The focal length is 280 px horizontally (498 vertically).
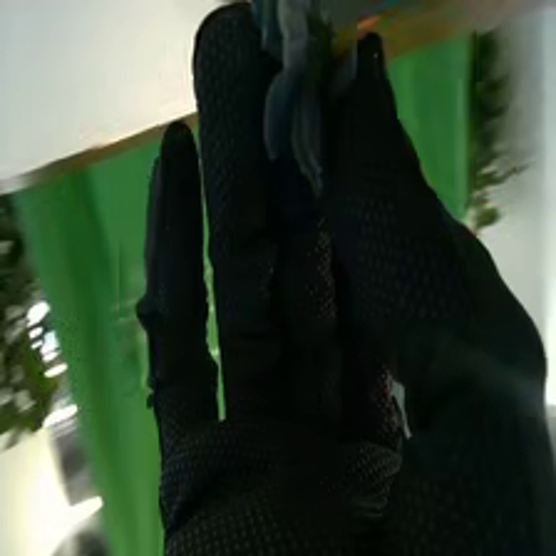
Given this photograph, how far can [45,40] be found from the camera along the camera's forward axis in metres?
0.146

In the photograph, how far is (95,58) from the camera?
169 millimetres

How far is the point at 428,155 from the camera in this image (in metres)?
1.256

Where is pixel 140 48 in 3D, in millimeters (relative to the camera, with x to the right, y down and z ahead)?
(-89, -81, 176)

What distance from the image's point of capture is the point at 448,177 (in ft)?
4.097

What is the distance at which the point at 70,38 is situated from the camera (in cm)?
14.9

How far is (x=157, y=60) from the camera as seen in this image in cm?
19.3

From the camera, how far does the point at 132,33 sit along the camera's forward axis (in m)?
0.160

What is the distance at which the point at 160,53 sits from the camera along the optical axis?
0.186 metres
